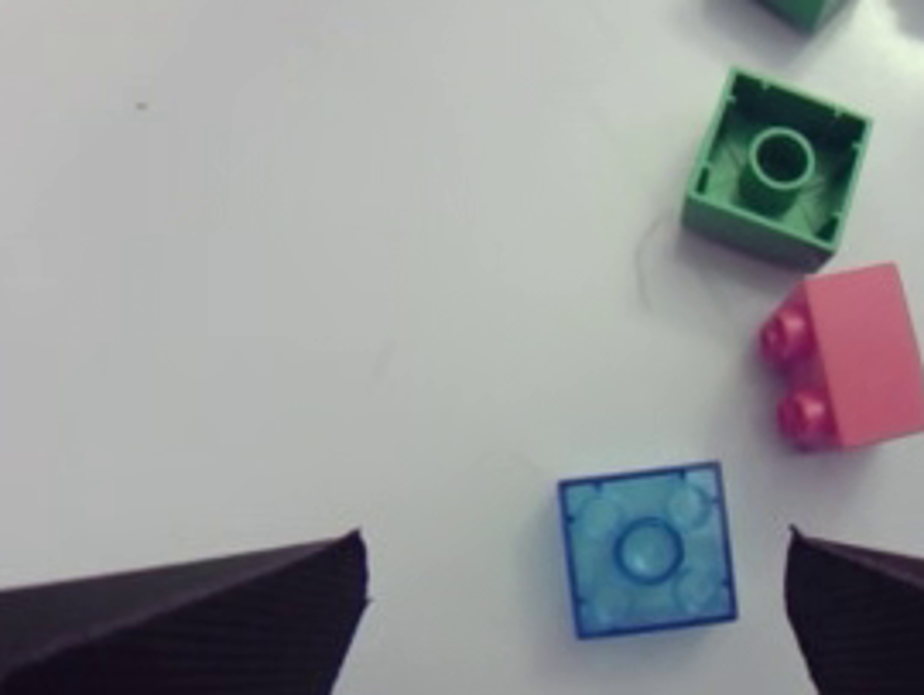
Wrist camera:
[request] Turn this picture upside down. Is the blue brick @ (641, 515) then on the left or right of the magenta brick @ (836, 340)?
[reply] right
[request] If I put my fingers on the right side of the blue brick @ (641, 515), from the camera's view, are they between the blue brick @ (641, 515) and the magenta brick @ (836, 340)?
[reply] yes
